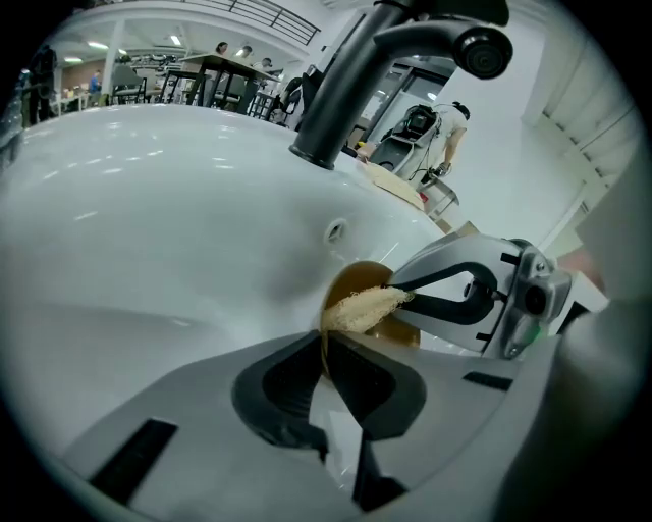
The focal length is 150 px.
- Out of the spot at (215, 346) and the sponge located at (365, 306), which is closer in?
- The spot at (215, 346)
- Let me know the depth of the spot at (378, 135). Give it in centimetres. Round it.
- Roughly 243 cm
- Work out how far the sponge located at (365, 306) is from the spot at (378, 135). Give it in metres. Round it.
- Roughly 3.49 m
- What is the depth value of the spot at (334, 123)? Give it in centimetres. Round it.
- Roughly 10 cm
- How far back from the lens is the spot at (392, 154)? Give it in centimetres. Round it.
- Roughly 104 cm
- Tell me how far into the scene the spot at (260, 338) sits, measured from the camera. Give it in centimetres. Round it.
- Roughly 10 cm
